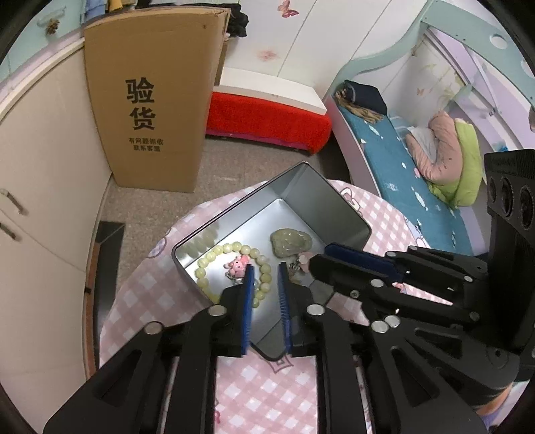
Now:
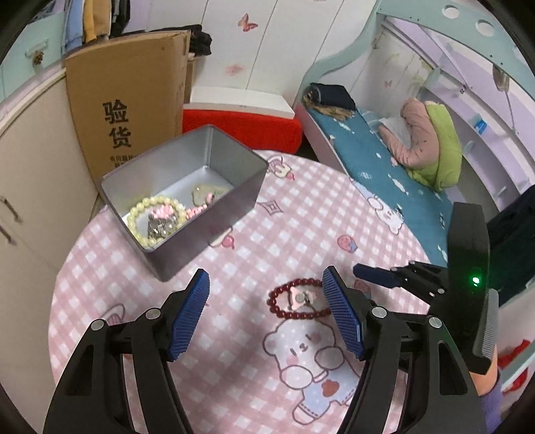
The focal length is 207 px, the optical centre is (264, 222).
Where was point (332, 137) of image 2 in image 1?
[363, 141]
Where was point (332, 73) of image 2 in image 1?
[367, 73]
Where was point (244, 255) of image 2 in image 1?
hidden
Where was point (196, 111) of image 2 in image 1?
[225, 95]
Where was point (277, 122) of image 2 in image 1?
[307, 116]
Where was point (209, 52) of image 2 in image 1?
[244, 34]
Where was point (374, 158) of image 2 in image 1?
[400, 168]
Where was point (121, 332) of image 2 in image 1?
on the gripper
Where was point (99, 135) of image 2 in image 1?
[118, 114]
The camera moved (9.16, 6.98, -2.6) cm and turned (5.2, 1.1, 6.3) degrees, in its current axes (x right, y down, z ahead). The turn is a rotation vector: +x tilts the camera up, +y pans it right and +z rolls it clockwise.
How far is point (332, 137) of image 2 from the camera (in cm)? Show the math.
Same point in image 1: (363, 141)
Lens distortion: too large to triangulate
Estimated depth ~ 104.3 cm
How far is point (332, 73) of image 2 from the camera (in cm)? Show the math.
Same point in image 1: (367, 73)
Lens distortion: too large to triangulate
Estimated depth ~ 116.8 cm
